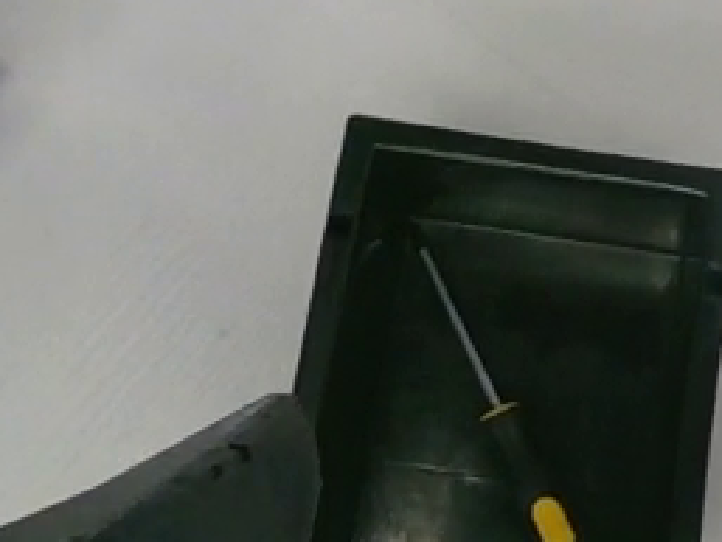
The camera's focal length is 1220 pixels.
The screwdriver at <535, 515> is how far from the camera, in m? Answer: 0.394 m.
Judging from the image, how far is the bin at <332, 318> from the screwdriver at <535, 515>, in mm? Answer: 97 mm.
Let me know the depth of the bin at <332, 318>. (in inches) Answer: 14.3 in.
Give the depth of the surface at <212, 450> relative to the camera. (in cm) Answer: 12.5 cm.
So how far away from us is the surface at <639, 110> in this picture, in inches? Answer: 17.1 in.
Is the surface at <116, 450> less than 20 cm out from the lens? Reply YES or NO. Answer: NO.
